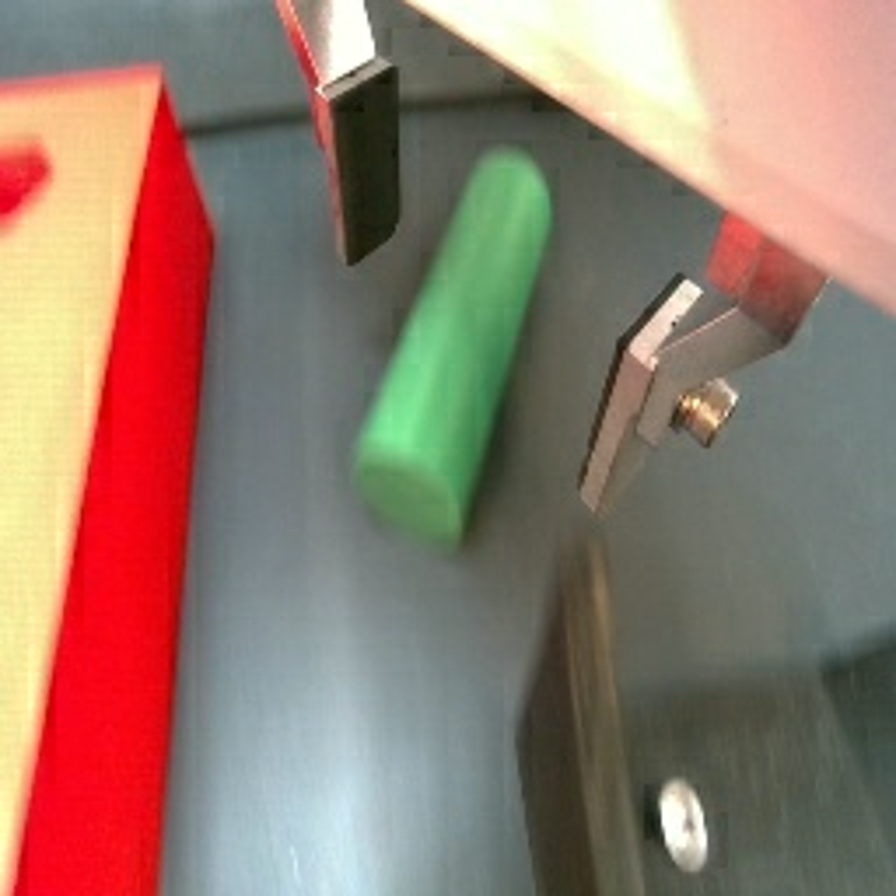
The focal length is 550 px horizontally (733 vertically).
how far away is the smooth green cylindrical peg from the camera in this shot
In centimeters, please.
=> Maybe 14cm.
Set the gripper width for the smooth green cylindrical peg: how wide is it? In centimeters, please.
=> It measures about 3cm.
